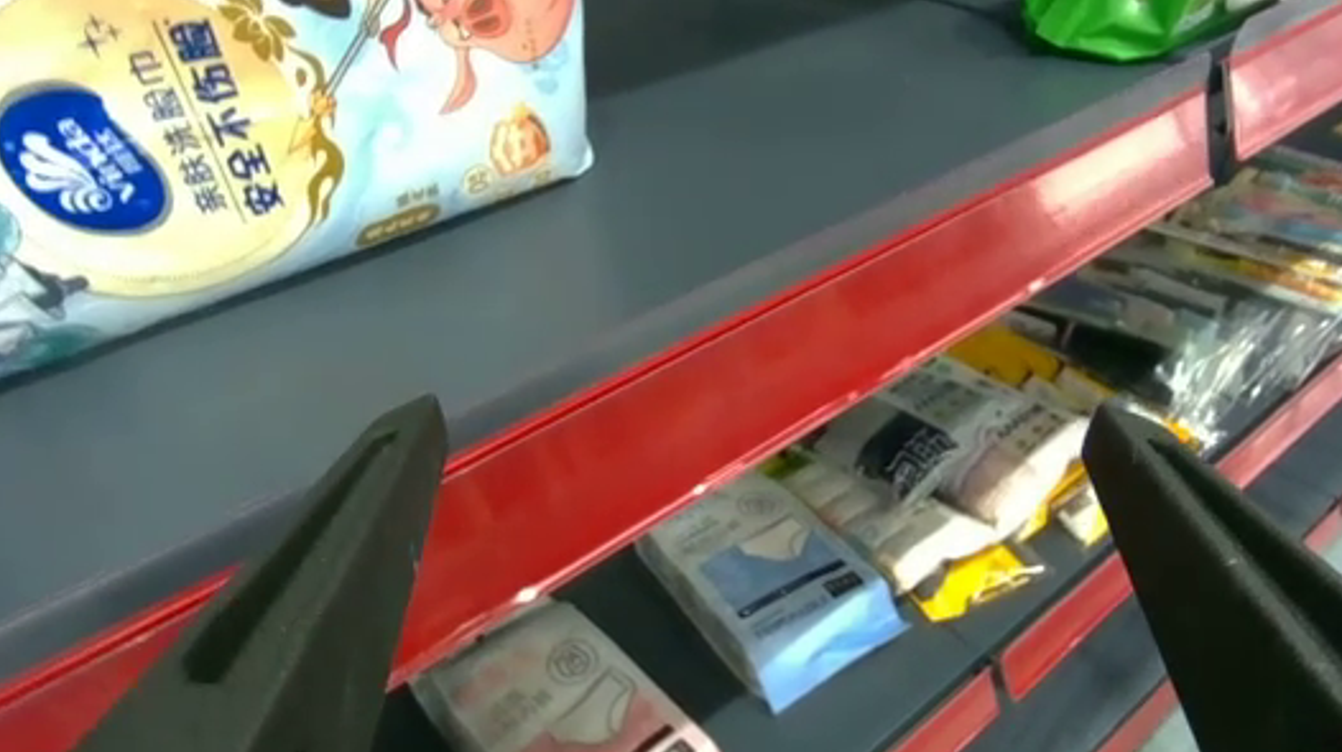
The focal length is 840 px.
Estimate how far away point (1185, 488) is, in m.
0.109
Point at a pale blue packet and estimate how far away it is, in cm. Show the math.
Position in the image: (787, 597)
Edges: (708, 636), (833, 536)
Apparent size = √((833 - 708)² + (636 - 536)²) = 160 px
Actual size ≈ 12.1 cm
Distance = focal length · actual size / apparent size = 840 · 12.1 / 160 = 63.5 cm
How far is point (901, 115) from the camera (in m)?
0.298
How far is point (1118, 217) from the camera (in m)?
0.303
